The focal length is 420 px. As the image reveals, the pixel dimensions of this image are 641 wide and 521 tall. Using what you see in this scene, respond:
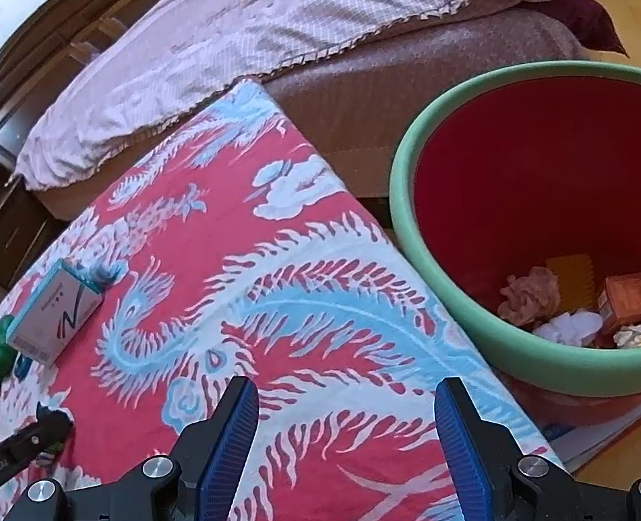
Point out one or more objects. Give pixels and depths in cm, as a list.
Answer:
- orange box [626,300]: 31.3 cm

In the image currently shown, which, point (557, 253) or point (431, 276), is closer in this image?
point (431, 276)

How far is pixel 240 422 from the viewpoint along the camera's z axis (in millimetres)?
99

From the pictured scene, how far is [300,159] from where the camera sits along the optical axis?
287mm

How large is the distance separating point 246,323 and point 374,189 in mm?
629

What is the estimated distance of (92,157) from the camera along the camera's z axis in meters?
1.10

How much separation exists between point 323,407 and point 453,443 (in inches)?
3.23

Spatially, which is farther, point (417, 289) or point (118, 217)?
point (118, 217)

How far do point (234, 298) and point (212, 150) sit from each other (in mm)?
191

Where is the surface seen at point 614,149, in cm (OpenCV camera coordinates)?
(23.9, -9.5, 27.2)

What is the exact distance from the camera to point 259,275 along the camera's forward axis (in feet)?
0.77

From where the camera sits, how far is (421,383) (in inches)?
5.97

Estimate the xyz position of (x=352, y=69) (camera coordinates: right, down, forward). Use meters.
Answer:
(0.048, -0.306, 0.619)

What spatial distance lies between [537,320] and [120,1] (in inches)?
107.10

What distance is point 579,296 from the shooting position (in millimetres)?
374

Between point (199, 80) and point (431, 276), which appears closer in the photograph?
point (431, 276)

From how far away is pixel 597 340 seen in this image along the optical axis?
1.115 ft

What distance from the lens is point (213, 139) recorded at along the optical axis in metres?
0.39
